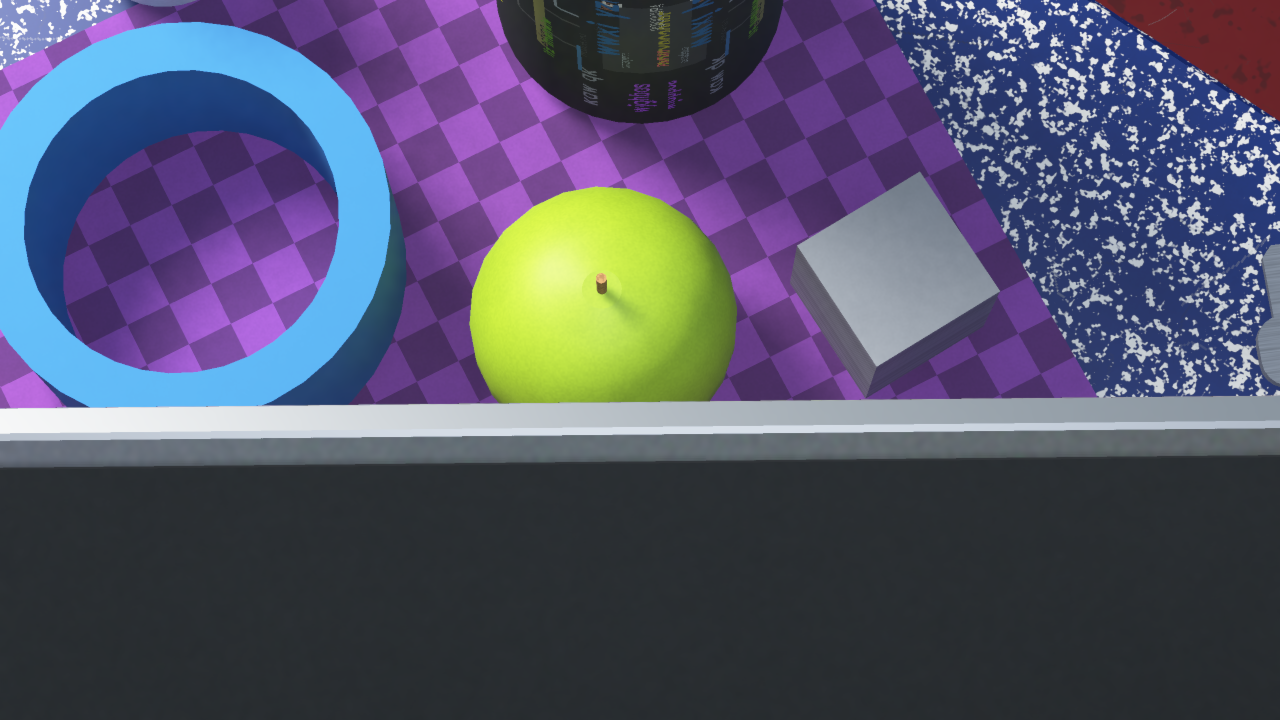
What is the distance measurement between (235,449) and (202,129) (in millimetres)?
221

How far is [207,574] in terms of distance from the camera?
56.8 cm

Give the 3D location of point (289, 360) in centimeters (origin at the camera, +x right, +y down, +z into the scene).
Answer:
(-8.3, 0.0, 68.1)

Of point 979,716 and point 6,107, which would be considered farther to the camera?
point 6,107

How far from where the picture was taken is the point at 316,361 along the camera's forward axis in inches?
26.82

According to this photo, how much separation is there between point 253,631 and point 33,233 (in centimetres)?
16.2

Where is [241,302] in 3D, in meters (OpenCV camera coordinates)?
(-0.102, -0.015, 0.734)

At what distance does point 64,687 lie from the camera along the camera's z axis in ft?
1.958

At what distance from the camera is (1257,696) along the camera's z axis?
603 millimetres

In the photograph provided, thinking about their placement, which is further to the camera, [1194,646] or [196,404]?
[196,404]

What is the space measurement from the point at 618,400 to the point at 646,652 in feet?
0.332

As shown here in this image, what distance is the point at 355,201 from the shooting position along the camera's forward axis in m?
0.690

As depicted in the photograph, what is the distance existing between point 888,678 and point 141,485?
0.161m

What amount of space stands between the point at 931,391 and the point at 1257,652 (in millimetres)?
157

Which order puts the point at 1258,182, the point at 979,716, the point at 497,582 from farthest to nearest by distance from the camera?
the point at 1258,182 → the point at 979,716 → the point at 497,582

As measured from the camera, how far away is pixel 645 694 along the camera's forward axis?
600 mm

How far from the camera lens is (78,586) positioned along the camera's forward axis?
570 mm

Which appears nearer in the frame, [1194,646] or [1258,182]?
[1194,646]

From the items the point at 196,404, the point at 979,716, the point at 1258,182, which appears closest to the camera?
the point at 979,716

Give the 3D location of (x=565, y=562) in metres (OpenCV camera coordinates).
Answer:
(-0.015, 0.040, 0.566)

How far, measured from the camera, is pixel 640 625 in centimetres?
58.2

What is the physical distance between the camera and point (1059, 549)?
56.4 cm

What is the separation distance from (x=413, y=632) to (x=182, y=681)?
5.2 centimetres
